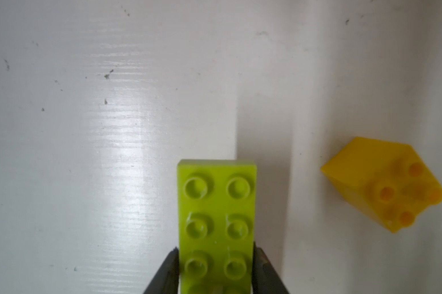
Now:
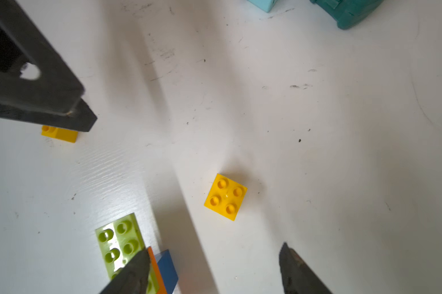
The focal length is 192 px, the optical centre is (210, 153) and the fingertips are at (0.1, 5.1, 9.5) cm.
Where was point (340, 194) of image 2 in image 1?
out of view
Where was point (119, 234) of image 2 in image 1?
[229, 197]
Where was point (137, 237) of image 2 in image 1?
[251, 217]
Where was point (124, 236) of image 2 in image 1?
[238, 205]
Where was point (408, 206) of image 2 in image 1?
out of view
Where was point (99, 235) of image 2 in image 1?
[188, 183]
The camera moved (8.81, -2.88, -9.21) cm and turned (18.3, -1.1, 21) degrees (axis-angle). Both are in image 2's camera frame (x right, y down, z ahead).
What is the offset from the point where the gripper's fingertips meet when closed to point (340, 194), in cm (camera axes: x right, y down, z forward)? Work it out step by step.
Same point in image 1: out of view, so can't triangulate
Estimated depth ≈ 22.1 cm
Right of the camera ≈ 15.0 cm
Down from the camera ≈ 4.4 cm
Offset = (right, down, depth) − fingertips = (15.0, 4.4, 22.1) − (0.1, 5.1, 9.5) = (14.9, -0.7, 12.6) cm
Between the fingers? no
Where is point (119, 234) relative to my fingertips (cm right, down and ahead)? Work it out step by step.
Same point in image 1: (229, 197)
Lens distortion: small
Without the rotation = (229, 197) rotated by (-18.3, 1.1, -21) degrees = (264, 255)
Disparity in x = 264 − 119 = 145 px
Pixels from centre = 264 − 210 = 54 px
Depth = (focal length × move right − pixels from centre × move ahead) ÷ disparity = (192 × 8.81 − 54 × (-9.21)) ÷ 145 = (1691.52 − (-497.34)) ÷ 145 = 2188.86 ÷ 145 = 15.1 cm
Right of the camera ≈ -7.2 cm
Down from the camera ≈ 5.9 cm
Offset = (right, down, depth) − fingertips = (-7.2, 5.9, 15.1) − (0.1, 5.1, 9.5) = (-7.3, 0.8, 5.6) cm
Between the fingers? no
